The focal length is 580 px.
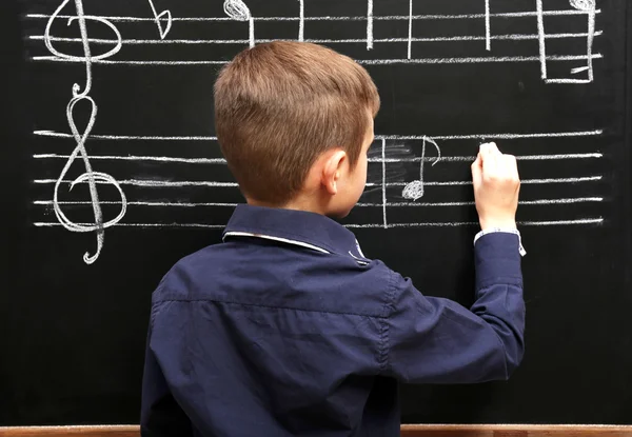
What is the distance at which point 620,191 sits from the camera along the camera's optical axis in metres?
1.03

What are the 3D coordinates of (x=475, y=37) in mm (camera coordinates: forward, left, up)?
(1020, -280, 317)

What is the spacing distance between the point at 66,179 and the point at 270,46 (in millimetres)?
509

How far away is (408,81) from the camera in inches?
40.7

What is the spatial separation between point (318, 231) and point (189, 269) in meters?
0.19

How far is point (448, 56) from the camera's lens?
1027 mm

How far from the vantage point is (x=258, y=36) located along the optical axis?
1040 millimetres

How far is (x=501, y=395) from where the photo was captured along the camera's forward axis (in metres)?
1.10

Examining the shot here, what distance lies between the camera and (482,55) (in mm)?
1021

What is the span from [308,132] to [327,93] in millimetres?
58

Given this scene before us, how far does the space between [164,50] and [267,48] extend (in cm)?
33

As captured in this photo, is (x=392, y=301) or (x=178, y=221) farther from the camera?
(x=178, y=221)

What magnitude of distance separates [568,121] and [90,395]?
1026 mm

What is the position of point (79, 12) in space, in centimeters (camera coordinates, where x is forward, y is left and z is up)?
(105, 43, 37)

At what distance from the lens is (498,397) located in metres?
1.10

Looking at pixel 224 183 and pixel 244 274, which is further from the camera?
pixel 224 183

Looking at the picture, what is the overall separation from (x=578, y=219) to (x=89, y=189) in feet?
2.94

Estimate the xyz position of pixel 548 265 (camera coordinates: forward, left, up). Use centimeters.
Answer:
(106, -42, -9)

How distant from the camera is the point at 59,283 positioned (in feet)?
3.61

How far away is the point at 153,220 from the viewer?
1085mm
